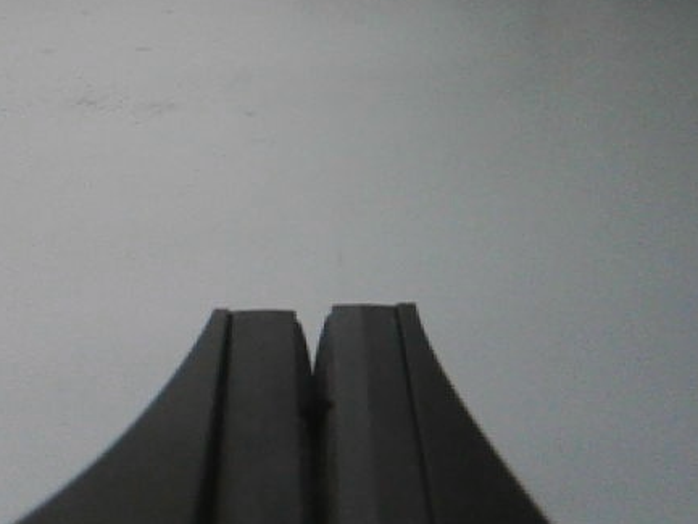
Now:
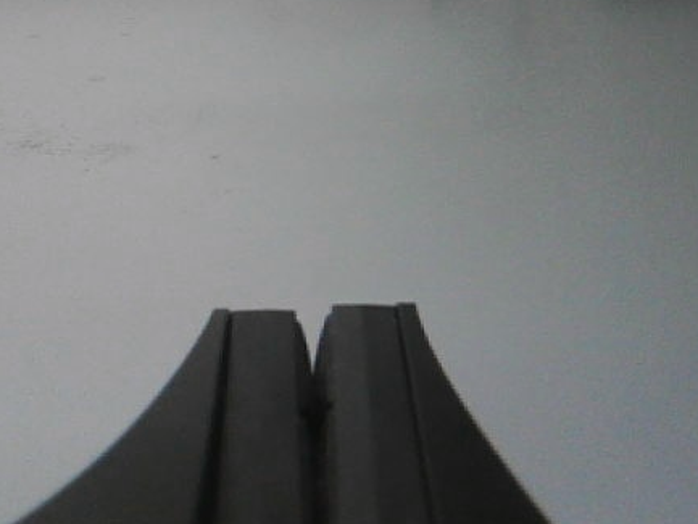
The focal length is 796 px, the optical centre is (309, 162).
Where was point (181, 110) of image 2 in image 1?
[219, 75]
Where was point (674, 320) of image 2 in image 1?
[649, 246]
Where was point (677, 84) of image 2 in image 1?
[677, 57]
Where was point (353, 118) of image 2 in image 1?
[375, 83]
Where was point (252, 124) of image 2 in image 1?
[283, 88]
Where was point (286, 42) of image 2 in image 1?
[315, 19]
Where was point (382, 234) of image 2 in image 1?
[397, 177]
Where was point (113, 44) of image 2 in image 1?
[157, 19]
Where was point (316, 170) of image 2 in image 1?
[340, 125]
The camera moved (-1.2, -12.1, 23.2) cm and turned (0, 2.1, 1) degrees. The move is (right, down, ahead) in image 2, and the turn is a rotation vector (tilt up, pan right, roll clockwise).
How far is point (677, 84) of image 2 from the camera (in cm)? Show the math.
In image 1: (677, 57)
Lens distortion: small
Without the rotation = (677, 57) rotated by (0, -2.1, -1) degrees = (640, 53)
Parallax in x = 640 - 677 = -37 px
Pixels from centre = 640 - 309 = 331 px
Depth = (focal length * move right - pixels from centre * move ahead) / parallax = (796 * (-1.2) - 331 * 23.2) / (-37) = (-955.2 - 7679.2) / (-37) = -8634.4 / (-37) = 233.4 cm
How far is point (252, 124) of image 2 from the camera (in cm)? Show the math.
In image 1: (283, 88)
Lens distortion: small
Without the rotation = (283, 88) rotated by (0, -2.1, -1) degrees = (252, 89)
Parallax in y = 89 - 124 = -35 px
Pixels from centre = 89 - 162 = -73 px
Depth = (focal length * move down - pixels from centre * move ahead) / parallax = (796 * (-12.1) - (-73) * 23.2) / (-35) = (-9631.6 - (-1693.6)) / (-35) = -7938 / (-35) = 226.8 cm
